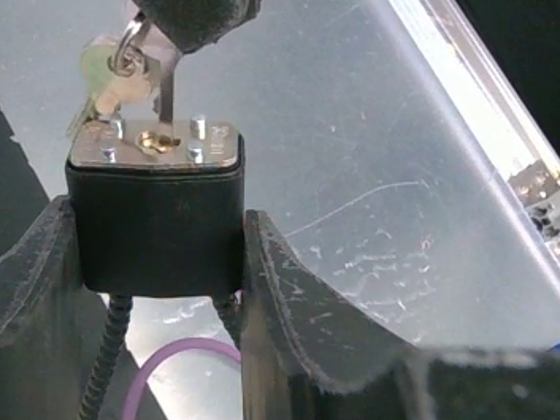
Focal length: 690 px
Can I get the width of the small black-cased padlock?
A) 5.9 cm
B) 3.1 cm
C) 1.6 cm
B)
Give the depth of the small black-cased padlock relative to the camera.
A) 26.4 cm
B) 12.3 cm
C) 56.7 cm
B)
